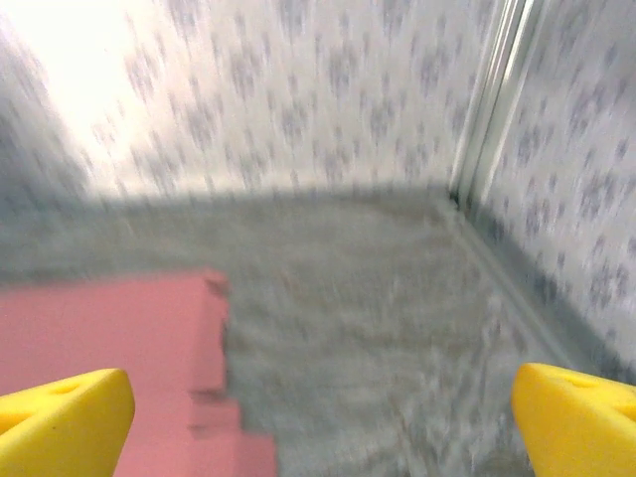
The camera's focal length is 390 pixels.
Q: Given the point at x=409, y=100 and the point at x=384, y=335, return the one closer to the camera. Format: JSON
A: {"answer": "point at x=384, y=335"}
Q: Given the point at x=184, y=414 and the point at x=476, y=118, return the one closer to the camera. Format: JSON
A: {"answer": "point at x=184, y=414"}
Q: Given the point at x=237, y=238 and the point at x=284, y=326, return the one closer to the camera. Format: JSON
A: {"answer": "point at x=284, y=326"}
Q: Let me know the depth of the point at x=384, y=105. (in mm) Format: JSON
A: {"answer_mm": 504}
